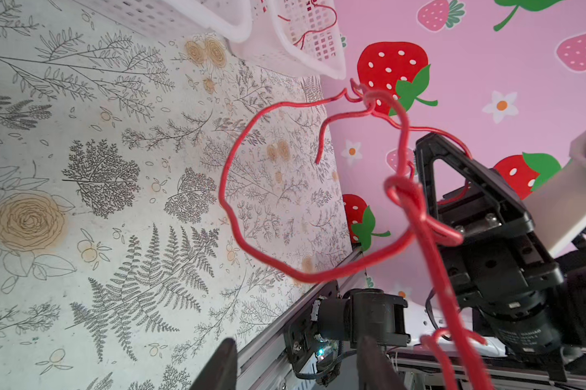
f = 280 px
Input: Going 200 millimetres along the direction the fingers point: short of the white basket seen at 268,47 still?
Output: Yes
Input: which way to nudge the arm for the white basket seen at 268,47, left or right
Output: Left
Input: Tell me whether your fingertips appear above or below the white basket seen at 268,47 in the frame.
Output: Below
